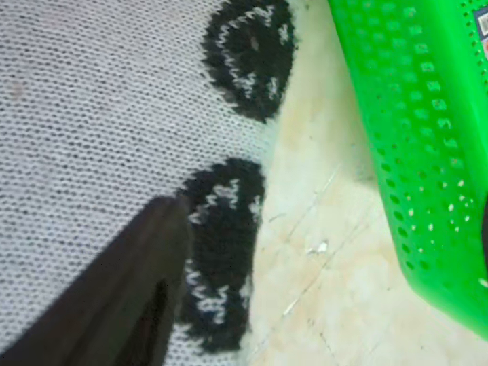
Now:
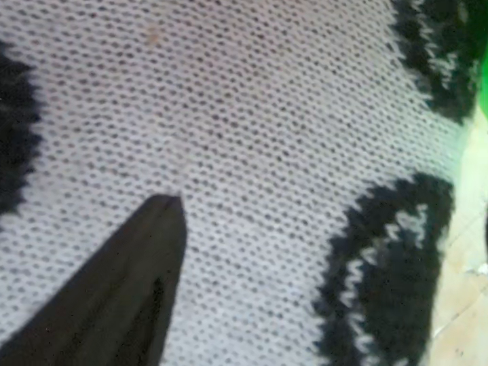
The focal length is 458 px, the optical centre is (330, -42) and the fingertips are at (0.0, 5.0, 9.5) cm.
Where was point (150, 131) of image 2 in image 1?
[20, 161]
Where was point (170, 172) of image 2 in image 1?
[38, 189]
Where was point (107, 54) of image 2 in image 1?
out of view
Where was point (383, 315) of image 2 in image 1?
[205, 256]
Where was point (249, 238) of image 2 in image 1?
[103, 225]
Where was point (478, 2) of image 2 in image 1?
[267, 36]
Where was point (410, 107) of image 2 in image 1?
[221, 114]
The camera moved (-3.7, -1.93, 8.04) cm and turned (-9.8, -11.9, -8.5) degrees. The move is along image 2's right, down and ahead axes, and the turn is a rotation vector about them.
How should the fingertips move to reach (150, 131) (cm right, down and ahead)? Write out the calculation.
Same point in image 1: (20, 161)
Lens distortion: small
Without the rotation = (20, 161) rotated by (9.8, 11.9, 8.5) degrees = (137, 24)
Shift in y = 24 - 131 = -107 px
Pixels from centre = 24 - (-42) = 66 px
Depth = (focal length * move down - pixels from centre * move ahead) / shift = (458 * (-1.93) - 66 * 8.04) / (-107) = (-883.94 - 530.64) / (-107) = -1414.58 / (-107) = 13.2 cm
Right of the camera ~ -5.2 cm
Down from the camera ~ 4.7 cm
Offset = (right, down, depth) - fingertips = (-5.2, 4.7, 13.2) - (0.0, 5.0, 9.5) = (-5.2, -0.3, 3.7) cm
Would closing now pinch that exact spot? no
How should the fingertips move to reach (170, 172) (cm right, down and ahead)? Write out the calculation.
Same point in image 1: (38, 189)
Lens distortion: small
Without the rotation = (38, 189) rotated by (9.8, 11.9, 8.5) degrees = (149, 49)
Shift in y = 49 - 172 = -123 px
Pixels from centre = 49 - (-42) = 91 px
Depth = (focal length * move down - pixels from centre * move ahead) / shift = (458 * (-1.93) - 91 * 8.04) / (-123) = (-883.94 - 731.64) / (-123) = -1615.58 / (-123) = 13.1 cm
Right of the camera ~ -4.6 cm
Down from the camera ~ 5.8 cm
Offset = (right, down, depth) - fingertips = (-4.6, 5.8, 13.1) - (0.0, 5.0, 9.5) = (-4.6, 0.8, 3.6) cm
Would closing now pinch that exact spot? no
